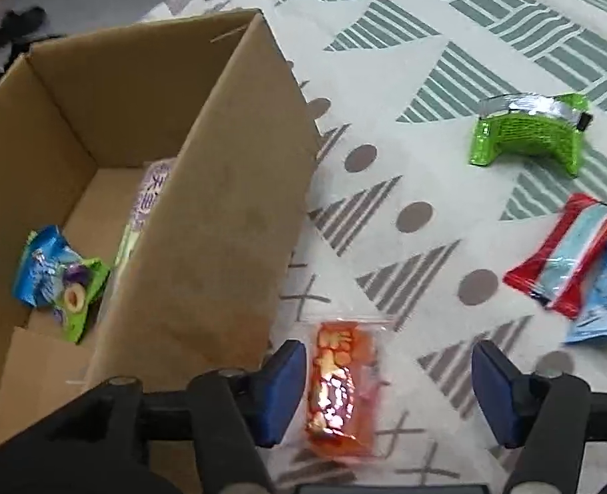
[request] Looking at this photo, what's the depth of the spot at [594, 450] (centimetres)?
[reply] It's roughly 14.3cm from the lens.
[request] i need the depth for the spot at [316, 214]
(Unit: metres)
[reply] That's 0.241m.
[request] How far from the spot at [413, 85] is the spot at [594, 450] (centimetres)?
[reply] Somewhere around 21.7cm.
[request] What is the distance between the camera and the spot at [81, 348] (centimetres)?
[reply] The camera is 22.9cm from the spot at [81, 348].
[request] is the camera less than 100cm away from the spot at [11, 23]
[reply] nope
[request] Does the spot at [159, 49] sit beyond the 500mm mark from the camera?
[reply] nope
